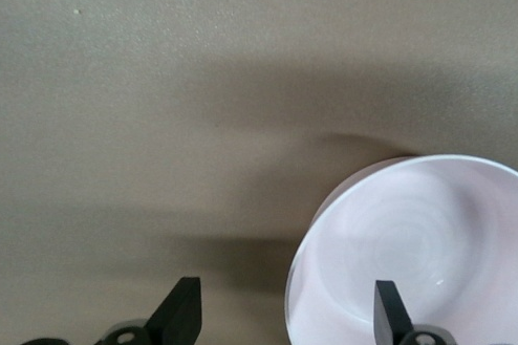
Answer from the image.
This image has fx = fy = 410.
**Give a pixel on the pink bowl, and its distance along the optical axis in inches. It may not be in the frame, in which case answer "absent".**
(446, 249), 8 inches

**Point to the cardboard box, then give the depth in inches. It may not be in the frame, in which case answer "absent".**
absent

